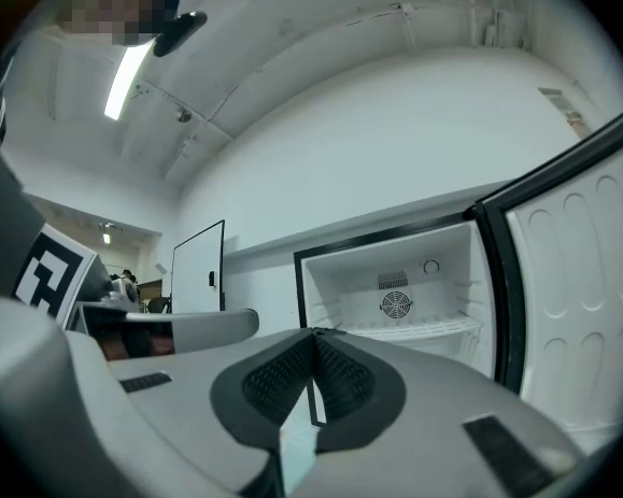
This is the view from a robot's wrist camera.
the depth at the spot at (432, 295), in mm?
388mm

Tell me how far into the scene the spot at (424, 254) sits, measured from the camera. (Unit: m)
0.400m

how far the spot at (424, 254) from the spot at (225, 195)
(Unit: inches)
69.8in

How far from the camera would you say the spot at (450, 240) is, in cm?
28.4cm

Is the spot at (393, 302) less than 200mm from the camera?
no

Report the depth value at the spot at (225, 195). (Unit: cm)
154.8cm

